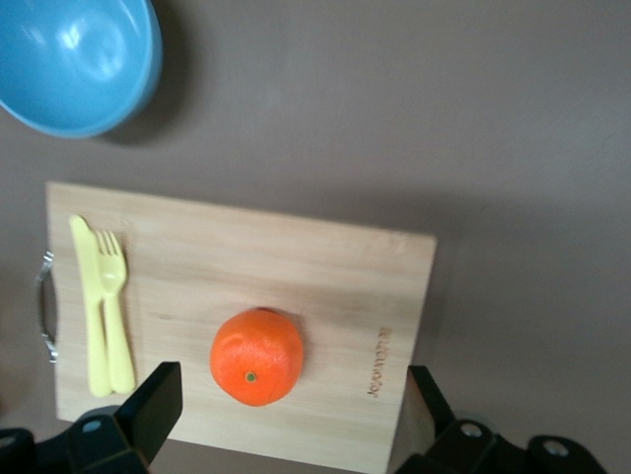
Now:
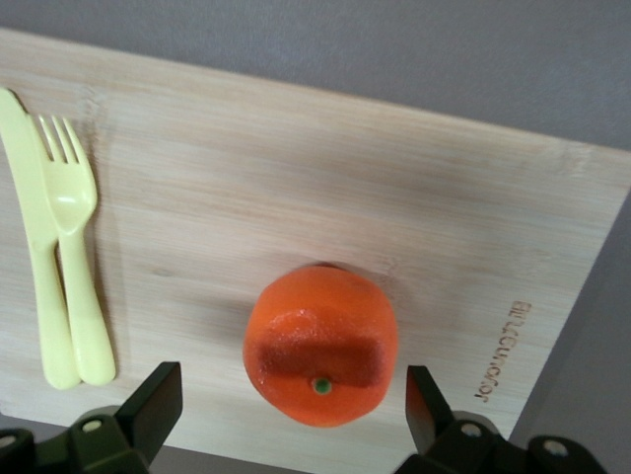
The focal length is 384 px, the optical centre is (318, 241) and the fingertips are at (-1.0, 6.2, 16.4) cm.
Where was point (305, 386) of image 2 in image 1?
[241, 377]
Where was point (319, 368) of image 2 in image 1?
[249, 367]
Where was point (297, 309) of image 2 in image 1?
[236, 333]
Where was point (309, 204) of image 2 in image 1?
[249, 273]
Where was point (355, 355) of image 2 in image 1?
[269, 359]
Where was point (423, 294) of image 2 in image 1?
[323, 325]
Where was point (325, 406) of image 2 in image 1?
[253, 390]
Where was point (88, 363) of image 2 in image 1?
[117, 379]
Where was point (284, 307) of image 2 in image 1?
[229, 333]
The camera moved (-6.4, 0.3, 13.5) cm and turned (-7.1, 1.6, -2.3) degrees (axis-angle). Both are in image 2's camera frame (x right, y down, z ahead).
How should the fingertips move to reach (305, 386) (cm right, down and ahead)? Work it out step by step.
Match in image 1: (241, 377)
Lens distortion: small
With the camera's turn undone = (241, 377) rotated by (7.1, -1.6, 2.3) degrees = (228, 323)
Shift in x = 228 - 305 = -77 px
Pixels from centre = 228 - 318 = -90 px
Depth = (focal length × move right - pixels from centre × move ahead) / shift = (384 × (-6.4) - (-90) × 13.5) / (-77) = (-2457.6 - (-1215)) / (-77) = -1242.6 / (-77) = 16.1 cm
Right of the camera = (x - centre x) × depth / focal length = (305 - 318) × 16.1 / 384 = -0.5 cm
Down from the camera = (y - centre y) × depth / focal length = (386 - 241) × 16.1 / 384 = 6.1 cm
Offset = (right, down, depth) - fingertips = (-0.5, 6.1, 16.1) - (-1.0, 6.2, 16.4) = (0.5, -0.1, -0.3) cm
Would closing now pinch that exact spot? yes
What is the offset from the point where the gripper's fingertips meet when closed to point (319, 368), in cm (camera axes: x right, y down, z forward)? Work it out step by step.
Match in image 1: (249, 367)
Lens distortion: small
With the camera's turn undone = (249, 367) rotated by (7.1, -1.6, 2.3) degrees = (236, 314)
Shift in x = 236 - 319 = -83 px
Pixels from centre = 236 - 318 = -82 px
Depth = (focal length × move right - pixels from centre × move ahead) / shift = (384 × (-6.4) - (-82) × 13.5) / (-83) = (-2457.6 - (-1107)) / (-83) = -1350.6 / (-83) = 16.3 cm
Right of the camera = (x - centre x) × depth / focal length = (319 - 318) × 16.3 / 384 = 0.0 cm
Down from the camera = (y - centre y) × depth / focal length = (368 - 241) × 16.3 / 384 = 5.4 cm
Offset = (right, down, depth) - fingertips = (0.0, 5.4, 16.3) - (-1.0, 6.2, 16.4) = (1.0, -0.8, -0.1) cm
Would closing now pinch that exact spot? yes
